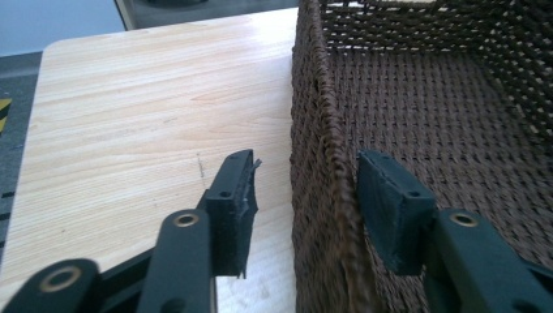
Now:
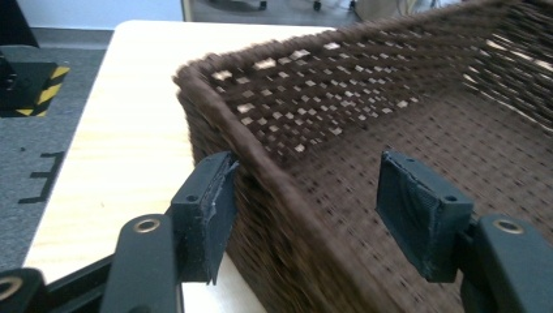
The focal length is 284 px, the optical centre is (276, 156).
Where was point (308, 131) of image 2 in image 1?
moved
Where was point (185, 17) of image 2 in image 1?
[126, 24]
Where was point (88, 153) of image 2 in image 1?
[39, 184]
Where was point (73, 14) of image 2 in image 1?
[0, 40]
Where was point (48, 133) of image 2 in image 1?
[5, 171]
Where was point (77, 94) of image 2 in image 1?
[27, 125]
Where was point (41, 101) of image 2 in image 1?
out of view
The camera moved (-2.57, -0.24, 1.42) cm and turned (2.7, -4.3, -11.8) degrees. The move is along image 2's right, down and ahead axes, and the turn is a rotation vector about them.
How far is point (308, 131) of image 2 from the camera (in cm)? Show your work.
Same point in image 1: it moved, so can't triangulate
Depth ≈ 24.4 cm
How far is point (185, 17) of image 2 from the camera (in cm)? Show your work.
Same point in image 1: (126, 24)
Lens distortion: small
Corrected for the turn = (126, 24) rotated by (-2.7, 4.3, 11.8) degrees = (182, 20)
Shift in x = 182 - 185 = -3 px, too small to triangulate
Depth ≈ 137.1 cm
